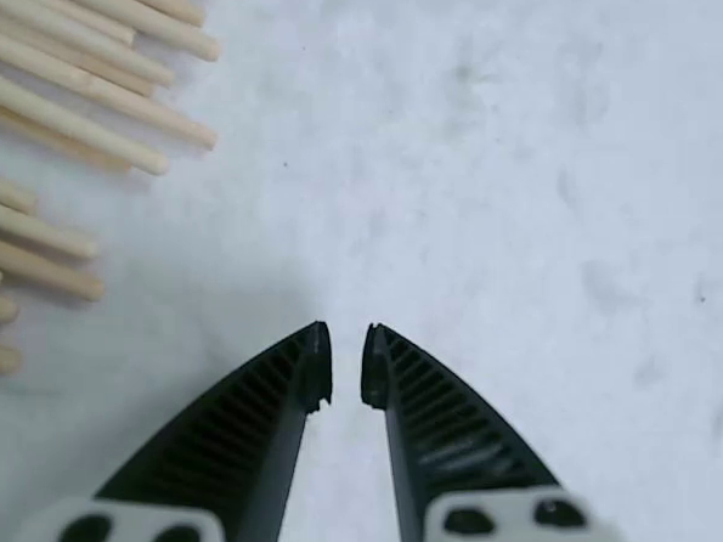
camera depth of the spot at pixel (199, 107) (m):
0.153
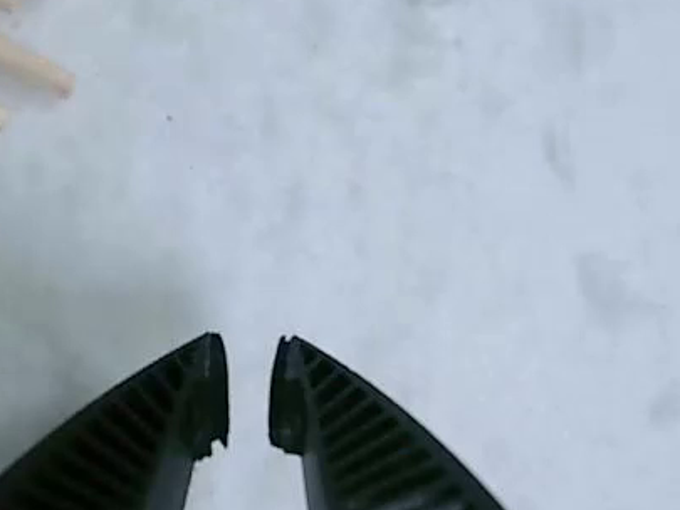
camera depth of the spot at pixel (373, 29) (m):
0.184
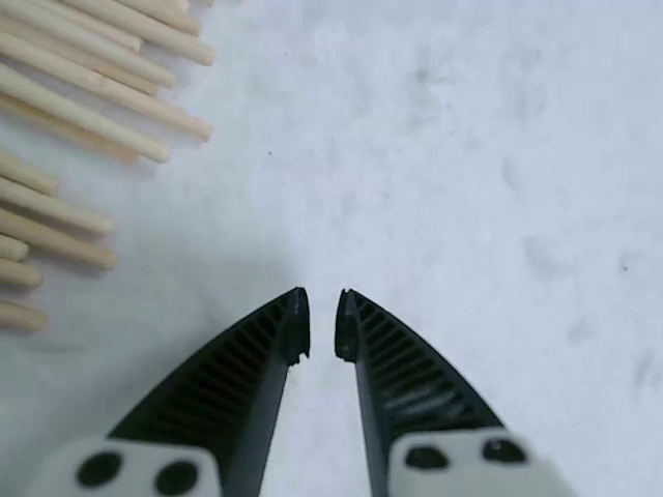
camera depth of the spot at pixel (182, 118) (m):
0.144
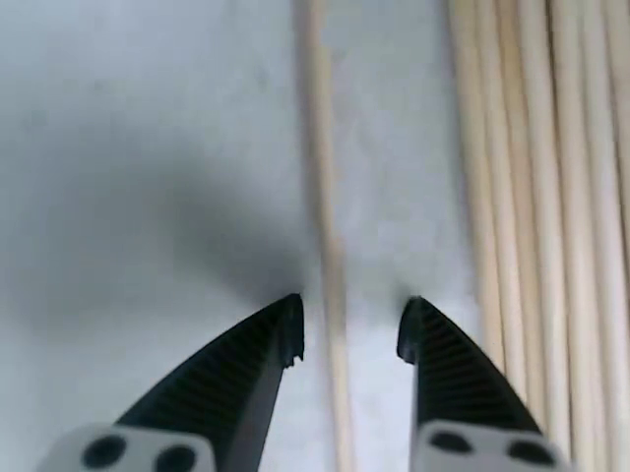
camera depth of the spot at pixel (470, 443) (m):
0.075
